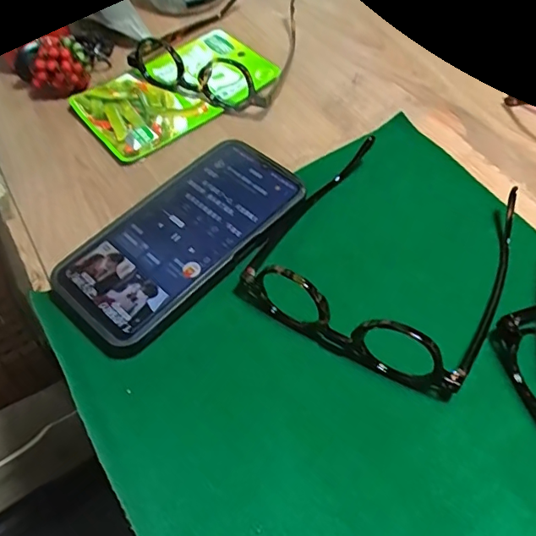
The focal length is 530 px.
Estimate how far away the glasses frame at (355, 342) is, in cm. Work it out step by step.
Edge pixels: (270, 236), (487, 336)
Physical span parallel to the image plane: about 14.6 cm
Span in pixels = sqrt((487 - 270)^2 + (336 - 236)^2) = 239 px
Depth = focal length * physical span / span in pixels = 530 * 14.6 / 239 = 32.4 cm
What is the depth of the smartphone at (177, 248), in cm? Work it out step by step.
Edge pixels: (78, 327), (271, 158)
Physical span parallel to the image plane: about 17.0 cm
Span in pixels = sqrt((271 - 78)^2 + (327 - 158)^2) = 257 px
Depth = focal length * physical span / span in pixels = 530 * 17.0 / 257 = 35.1 cm
